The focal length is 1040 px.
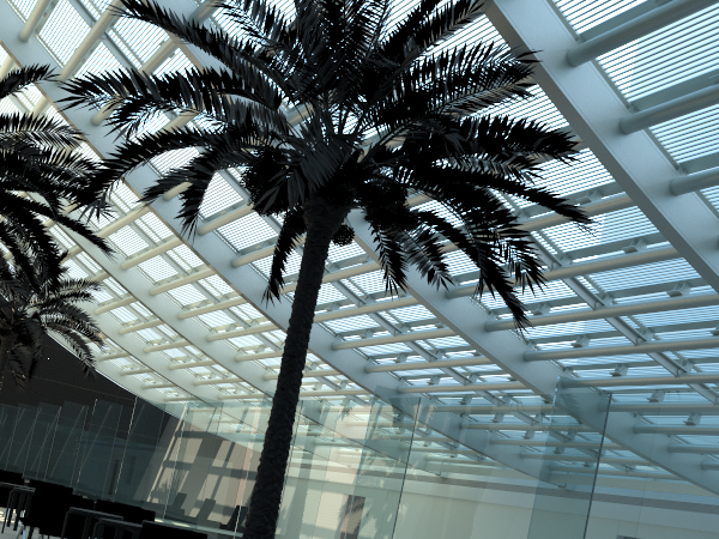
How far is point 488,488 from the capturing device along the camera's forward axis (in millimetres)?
8776

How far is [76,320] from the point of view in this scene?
88.9 feet

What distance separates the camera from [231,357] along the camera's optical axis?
94.1 feet

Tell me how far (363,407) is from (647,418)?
447 cm

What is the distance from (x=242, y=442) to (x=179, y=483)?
4.53 ft

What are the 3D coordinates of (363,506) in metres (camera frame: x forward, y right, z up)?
(9.84, 0.03, -2.26)

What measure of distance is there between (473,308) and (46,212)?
7.05 m

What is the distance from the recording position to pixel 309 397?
29592 mm

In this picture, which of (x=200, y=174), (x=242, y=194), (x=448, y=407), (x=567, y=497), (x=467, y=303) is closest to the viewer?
(x=567, y=497)

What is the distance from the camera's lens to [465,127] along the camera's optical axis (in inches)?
428

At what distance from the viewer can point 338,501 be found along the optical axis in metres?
11.2

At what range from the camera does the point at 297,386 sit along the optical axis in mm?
10247

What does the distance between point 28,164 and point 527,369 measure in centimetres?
912

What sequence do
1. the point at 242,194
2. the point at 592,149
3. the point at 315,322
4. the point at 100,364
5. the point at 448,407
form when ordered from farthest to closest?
the point at 100,364
the point at 315,322
the point at 242,194
the point at 592,149
the point at 448,407

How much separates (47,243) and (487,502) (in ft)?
27.0

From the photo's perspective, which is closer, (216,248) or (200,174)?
(200,174)

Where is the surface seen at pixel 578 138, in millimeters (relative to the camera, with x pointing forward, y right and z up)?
(12439, 2533, 1488)

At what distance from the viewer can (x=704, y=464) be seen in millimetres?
6710

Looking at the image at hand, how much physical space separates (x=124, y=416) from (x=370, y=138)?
7.69 meters

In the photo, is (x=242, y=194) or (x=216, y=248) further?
(x=216, y=248)

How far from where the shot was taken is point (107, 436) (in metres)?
20.1

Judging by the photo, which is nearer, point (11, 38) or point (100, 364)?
point (11, 38)

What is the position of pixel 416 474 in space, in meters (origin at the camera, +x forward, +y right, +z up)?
(9.89, 0.54, -1.96)
